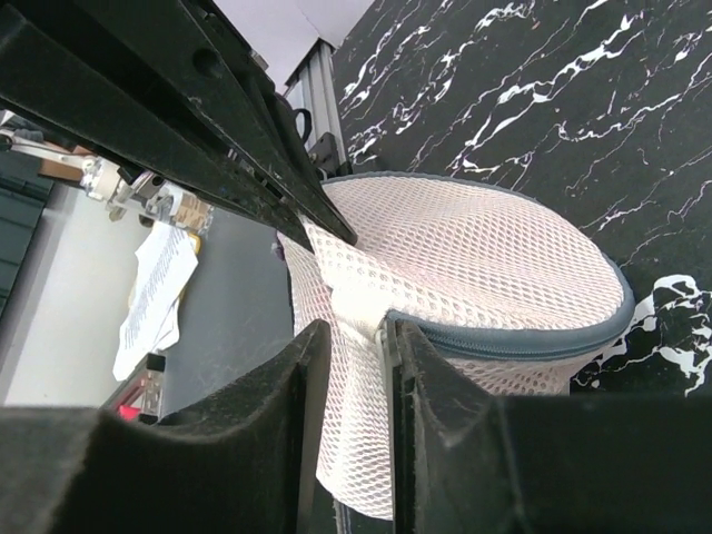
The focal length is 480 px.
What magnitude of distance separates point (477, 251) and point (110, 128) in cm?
13.6

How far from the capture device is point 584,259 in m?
0.209

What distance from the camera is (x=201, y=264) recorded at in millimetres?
846

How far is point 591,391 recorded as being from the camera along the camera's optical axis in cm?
25.8

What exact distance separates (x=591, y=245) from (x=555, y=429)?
0.212 metres

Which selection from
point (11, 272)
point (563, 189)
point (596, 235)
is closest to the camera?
point (596, 235)

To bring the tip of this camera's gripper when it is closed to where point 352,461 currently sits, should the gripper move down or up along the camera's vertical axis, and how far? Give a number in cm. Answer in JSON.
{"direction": "down", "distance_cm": 6.7}

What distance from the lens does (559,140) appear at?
0.332 metres

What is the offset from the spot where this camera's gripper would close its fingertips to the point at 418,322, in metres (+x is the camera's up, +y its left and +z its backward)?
(0.002, -0.019, 0.003)

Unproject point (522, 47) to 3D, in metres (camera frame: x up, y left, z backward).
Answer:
(0.183, -0.139, -0.393)

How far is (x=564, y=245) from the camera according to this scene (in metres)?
0.214

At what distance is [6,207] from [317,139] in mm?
2268

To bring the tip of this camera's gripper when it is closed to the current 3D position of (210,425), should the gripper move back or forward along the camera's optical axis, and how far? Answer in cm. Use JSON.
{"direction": "back", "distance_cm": 8.1}

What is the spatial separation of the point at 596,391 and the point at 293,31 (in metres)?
0.671

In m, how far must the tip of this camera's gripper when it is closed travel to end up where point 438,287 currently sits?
0.031

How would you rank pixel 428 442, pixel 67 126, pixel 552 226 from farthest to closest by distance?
1. pixel 552 226
2. pixel 67 126
3. pixel 428 442

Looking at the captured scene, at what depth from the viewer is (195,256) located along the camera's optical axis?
846mm

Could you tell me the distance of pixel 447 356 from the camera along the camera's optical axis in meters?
0.151

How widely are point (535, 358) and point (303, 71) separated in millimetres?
730

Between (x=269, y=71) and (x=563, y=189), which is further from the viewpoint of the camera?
(x=269, y=71)

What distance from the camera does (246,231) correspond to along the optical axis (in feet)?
2.410

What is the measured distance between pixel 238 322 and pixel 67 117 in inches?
20.74

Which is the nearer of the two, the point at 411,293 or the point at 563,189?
the point at 411,293

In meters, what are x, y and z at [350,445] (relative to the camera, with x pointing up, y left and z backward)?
(-0.078, 0.002, -0.210)

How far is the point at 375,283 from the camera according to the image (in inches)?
6.01

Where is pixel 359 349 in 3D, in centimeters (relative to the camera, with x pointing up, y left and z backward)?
(-3.0, -0.2, -17.3)

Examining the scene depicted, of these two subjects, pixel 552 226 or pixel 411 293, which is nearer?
pixel 411 293
